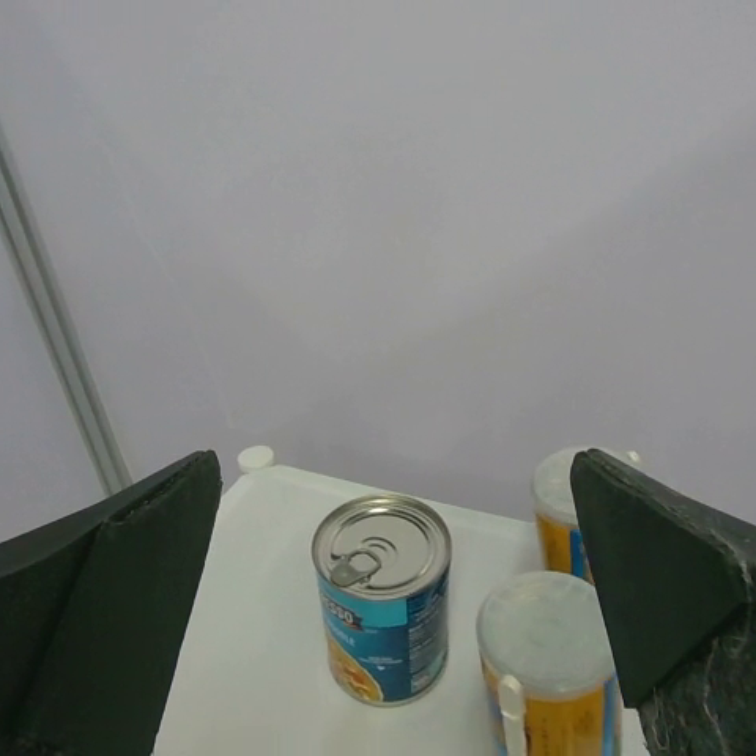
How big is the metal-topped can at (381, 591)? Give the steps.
Actual size ≈ 13.3 cm
Edge pixels: (381, 495), (381, 704)
Apparent size = 704 - 495 = 209 px
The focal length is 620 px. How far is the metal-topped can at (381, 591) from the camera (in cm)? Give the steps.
Distance from the camera = focal length · actual size / apparent size = 620 · 13.3 / 209 = 39.5 cm
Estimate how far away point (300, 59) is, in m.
0.538
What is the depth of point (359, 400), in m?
0.704
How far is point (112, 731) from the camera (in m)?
0.095
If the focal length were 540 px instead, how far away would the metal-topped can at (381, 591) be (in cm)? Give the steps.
Distance from the camera = focal length · actual size / apparent size = 540 · 13.3 / 209 = 34.4 cm
